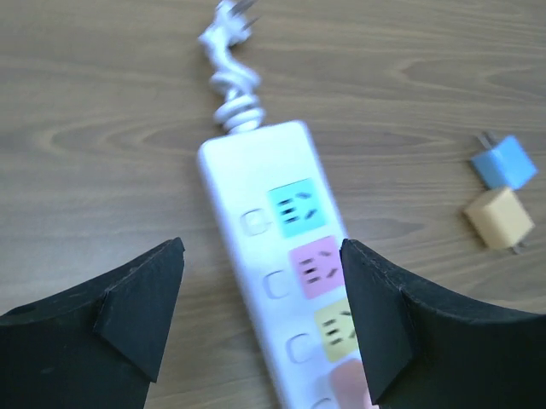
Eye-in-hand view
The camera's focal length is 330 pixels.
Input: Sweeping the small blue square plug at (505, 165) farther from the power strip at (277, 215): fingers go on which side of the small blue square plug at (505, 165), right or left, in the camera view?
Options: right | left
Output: left
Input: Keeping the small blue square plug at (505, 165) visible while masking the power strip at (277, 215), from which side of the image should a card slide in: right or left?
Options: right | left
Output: left
